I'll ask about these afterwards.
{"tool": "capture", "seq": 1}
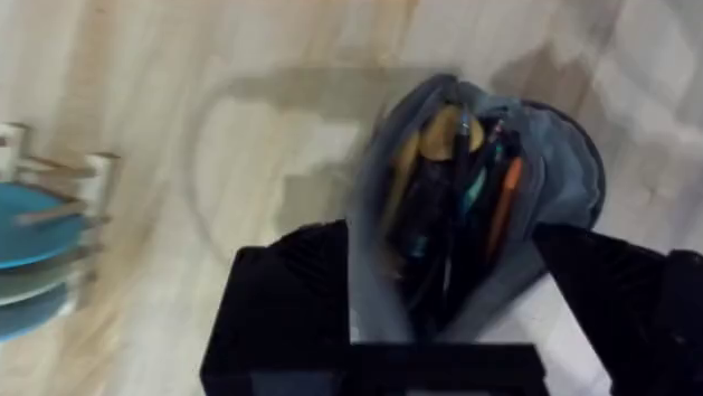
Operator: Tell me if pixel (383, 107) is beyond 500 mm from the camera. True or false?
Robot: false
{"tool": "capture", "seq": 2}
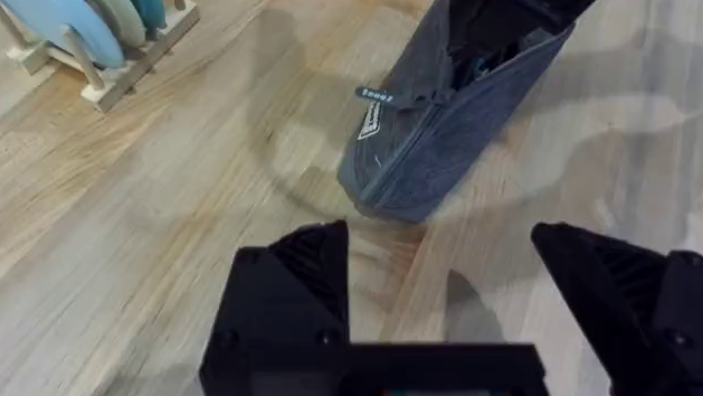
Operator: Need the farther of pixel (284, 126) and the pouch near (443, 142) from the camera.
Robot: pixel (284, 126)
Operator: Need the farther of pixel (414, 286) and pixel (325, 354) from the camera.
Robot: pixel (414, 286)
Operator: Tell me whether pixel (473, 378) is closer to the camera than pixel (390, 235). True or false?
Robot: true
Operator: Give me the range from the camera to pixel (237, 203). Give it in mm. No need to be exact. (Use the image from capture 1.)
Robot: 310
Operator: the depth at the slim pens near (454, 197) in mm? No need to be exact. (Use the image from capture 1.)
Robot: 274
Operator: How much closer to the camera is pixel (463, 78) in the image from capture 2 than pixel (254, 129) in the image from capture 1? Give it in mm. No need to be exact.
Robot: 42
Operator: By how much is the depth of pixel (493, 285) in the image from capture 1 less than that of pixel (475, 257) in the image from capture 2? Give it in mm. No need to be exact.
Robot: 74
